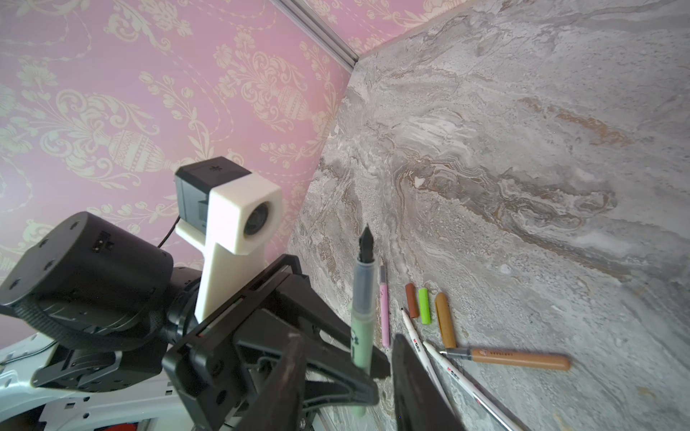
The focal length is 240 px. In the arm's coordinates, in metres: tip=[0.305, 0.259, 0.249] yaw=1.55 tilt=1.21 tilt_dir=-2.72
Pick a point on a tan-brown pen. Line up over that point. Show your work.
Tan-brown pen: pixel (480, 355)
Spot straight below the gripper: (530, 362)
Offset right in the image ~ -0.043 m
Offset up in the image ~ 0.007 m
Image right, in the arm's axes = (cos(yaw), sin(yaw)) = (cos(1.55), sin(1.55)) = (0.021, 1.000)
Image up, in the arm's axes = (-sin(yaw), cos(yaw)) = (-1.000, 0.021)
Move = offset right * image right + offset up * image up = -0.043 * (0.021, 1.000) + 0.007 * (-1.000, 0.021) = (-0.008, -0.043) m
New position = tip + move = (0.305, 0.259) + (-0.008, -0.043) = (0.297, 0.216) m
Length of the move = sqrt((-0.008)**2 + (-0.043)**2) = 0.044 m
Lined up before moving (within 0.02 m)? 0.044 >= 0.02, so no
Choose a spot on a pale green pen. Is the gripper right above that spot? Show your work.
Pale green pen: pixel (362, 309)
Spot straight below the gripper: (530, 362)
Offset right in the image ~ -0.002 m
Offset up in the image ~ 0.016 m
Image right, in the arm's axes = (cos(yaw), sin(yaw)) = (cos(1.55), sin(1.55)) = (0.021, 1.000)
Image up, in the arm's axes = (-sin(yaw), cos(yaw)) = (-1.000, 0.021)
Move = offset right * image right + offset up * image up = -0.002 * (0.021, 1.000) + 0.016 * (-1.000, 0.021) = (-0.016, -0.002) m
New position = tip + move = (0.305, 0.259) + (-0.016, -0.002) = (0.289, 0.257) m
Length of the move = sqrt((-0.016)**2 + (-0.002)**2) = 0.016 m
Lined up (within 0.02 m)? 0.016 < 0.02, so yes
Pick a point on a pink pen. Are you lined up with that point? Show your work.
Pink pen: pixel (384, 297)
Spot straight below the gripper: (530, 362)
Offset right in the image ~ -0.167 m
Offset up in the image ~ 0.084 m
Image right, in the arm's axes = (cos(yaw), sin(yaw)) = (cos(1.55), sin(1.55)) = (0.021, 1.000)
Image up, in the arm's axes = (-sin(yaw), cos(yaw)) = (-1.000, 0.021)
Move = offset right * image right + offset up * image up = -0.167 * (0.021, 1.000) + 0.084 * (-1.000, 0.021) = (-0.088, -0.165) m
New position = tip + move = (0.305, 0.259) + (-0.088, -0.165) = (0.217, 0.094) m
Length of the move = sqrt((-0.088)**2 + (-0.165)**2) = 0.187 m
Lined up (within 0.02 m)? 0.187 >= 0.02, so no
